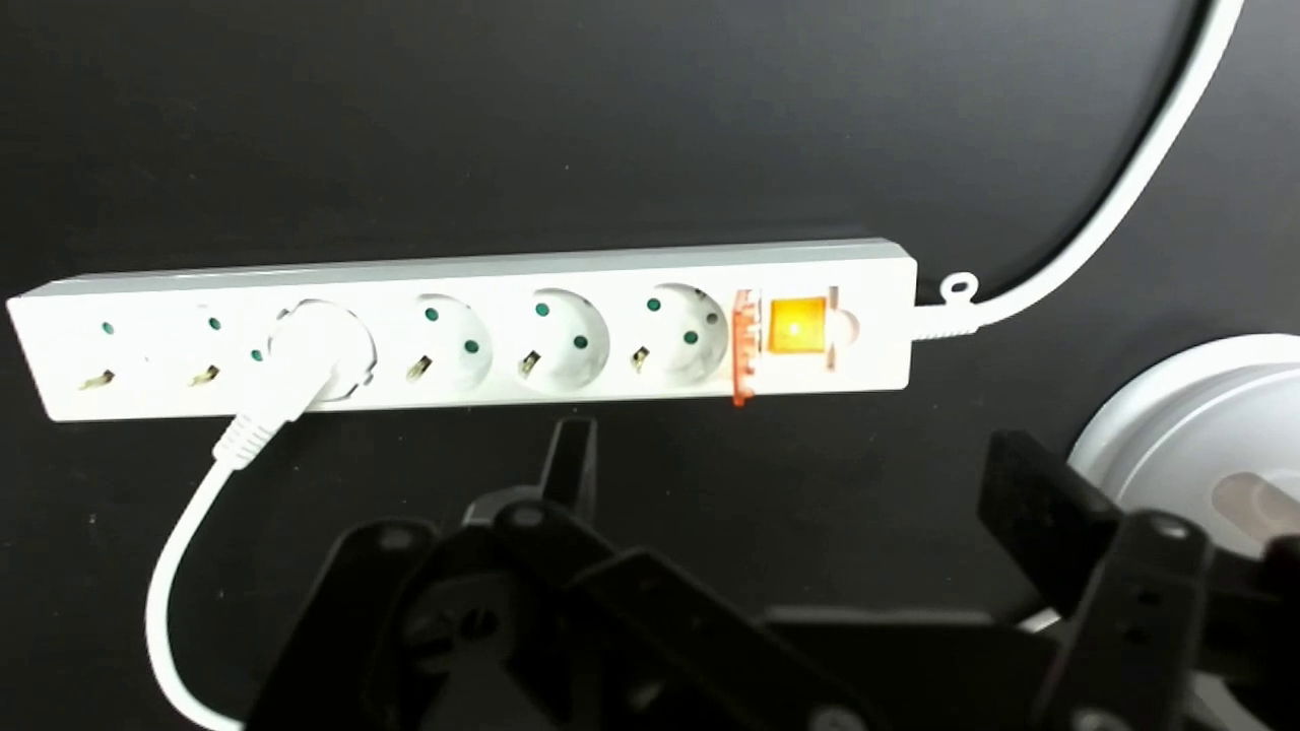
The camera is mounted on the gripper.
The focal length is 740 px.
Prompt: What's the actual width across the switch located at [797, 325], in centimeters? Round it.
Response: 2 centimeters

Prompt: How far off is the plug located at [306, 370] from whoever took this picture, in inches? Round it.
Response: 11 inches

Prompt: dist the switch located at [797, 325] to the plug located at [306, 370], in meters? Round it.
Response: 0.18 meters

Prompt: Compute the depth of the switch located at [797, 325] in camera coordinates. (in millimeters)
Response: 265 millimeters

